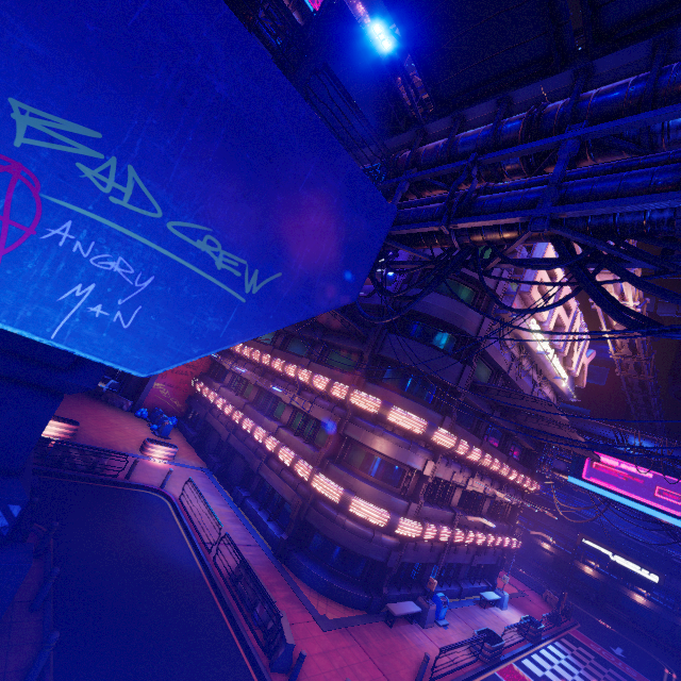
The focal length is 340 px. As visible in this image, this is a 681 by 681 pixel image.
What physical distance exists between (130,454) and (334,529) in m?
13.8

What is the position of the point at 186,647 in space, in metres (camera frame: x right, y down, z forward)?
(-4.67, 9.32, 10.34)

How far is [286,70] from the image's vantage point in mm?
6742

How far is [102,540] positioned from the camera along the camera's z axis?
13172 millimetres

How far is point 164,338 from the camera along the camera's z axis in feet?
19.2

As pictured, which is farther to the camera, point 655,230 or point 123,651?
point 123,651

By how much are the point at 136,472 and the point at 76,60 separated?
20250 mm

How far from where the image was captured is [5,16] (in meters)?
4.15

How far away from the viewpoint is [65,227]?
4809 millimetres

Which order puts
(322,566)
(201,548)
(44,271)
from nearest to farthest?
(44,271), (201,548), (322,566)

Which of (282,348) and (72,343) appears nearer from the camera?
(72,343)

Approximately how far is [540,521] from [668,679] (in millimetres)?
18896

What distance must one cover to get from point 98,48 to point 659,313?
98.3 m

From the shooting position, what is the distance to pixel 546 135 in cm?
902

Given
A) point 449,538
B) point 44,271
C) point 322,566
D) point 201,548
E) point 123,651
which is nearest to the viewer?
point 44,271

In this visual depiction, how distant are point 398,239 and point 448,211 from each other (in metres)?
2.24

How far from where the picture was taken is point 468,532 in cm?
2073

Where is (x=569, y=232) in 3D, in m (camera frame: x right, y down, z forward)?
(5.05, -2.38, 7.50)

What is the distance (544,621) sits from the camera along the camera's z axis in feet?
86.2

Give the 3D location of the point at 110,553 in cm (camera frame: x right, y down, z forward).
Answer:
(-855, 792, 1264)

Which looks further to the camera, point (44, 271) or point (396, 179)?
point (396, 179)

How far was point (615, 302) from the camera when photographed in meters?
6.99

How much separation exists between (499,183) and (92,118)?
10026 mm
